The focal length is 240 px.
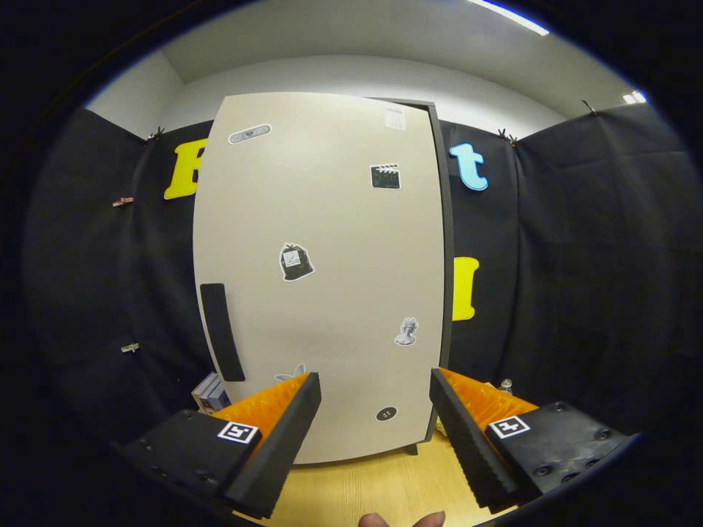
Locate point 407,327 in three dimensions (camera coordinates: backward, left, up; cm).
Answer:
(-30.8, -7.5, -10.0)

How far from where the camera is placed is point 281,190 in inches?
10.28

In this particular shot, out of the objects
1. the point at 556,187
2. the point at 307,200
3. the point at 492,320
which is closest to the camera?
the point at 307,200

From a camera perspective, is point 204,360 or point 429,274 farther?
point 204,360

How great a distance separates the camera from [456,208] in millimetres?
838

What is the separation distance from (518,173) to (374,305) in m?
1.042

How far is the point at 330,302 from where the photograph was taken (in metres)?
0.283

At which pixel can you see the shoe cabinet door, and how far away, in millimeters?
(323, 278), 280 millimeters

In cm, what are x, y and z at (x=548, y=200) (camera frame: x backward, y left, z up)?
(-68.8, -77.3, 30.6)

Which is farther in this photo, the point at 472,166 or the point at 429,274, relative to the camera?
the point at 472,166

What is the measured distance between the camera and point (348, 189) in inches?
11.16

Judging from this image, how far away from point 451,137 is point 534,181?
418mm

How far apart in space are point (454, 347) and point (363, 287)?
31.60 inches

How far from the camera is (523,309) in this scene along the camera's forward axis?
821 mm

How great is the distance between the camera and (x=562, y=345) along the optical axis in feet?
1.952

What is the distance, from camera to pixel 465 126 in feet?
2.670

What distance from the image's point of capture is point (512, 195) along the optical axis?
0.837m

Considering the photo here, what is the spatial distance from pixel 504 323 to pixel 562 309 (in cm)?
29.0
